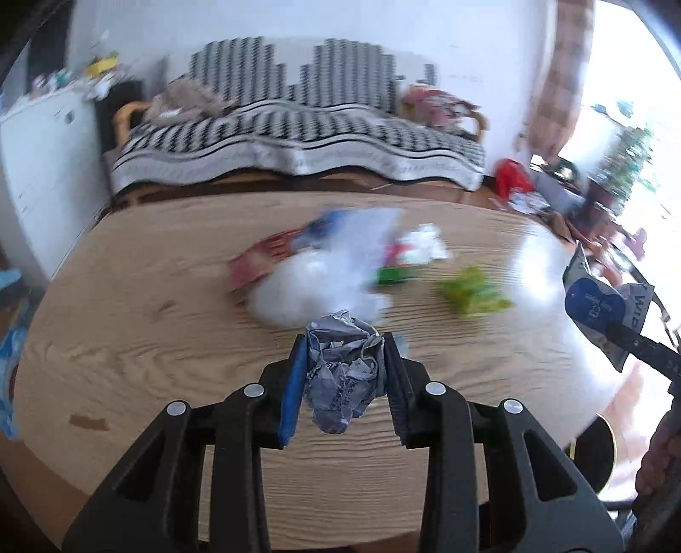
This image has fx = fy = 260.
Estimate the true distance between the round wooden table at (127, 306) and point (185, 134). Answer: Going straight from the round wooden table at (127, 306) to point (185, 134) covers 0.814 m.
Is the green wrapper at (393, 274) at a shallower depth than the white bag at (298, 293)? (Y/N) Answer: N.
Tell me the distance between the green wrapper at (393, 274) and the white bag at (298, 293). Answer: Between the green wrapper at (393, 274) and the white bag at (298, 293), the distance is 0.131 m.
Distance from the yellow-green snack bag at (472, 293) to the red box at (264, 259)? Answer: The 3D distance between the red box at (264, 259) and the yellow-green snack bag at (472, 293) comes to 0.253 m.
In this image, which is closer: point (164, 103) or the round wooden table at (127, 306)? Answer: Of point (164, 103) and the round wooden table at (127, 306), the one in front from the camera's view is the round wooden table at (127, 306).
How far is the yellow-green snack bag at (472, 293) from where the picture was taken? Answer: The yellow-green snack bag at (472, 293) lies at roughly 0.298 m from the camera.
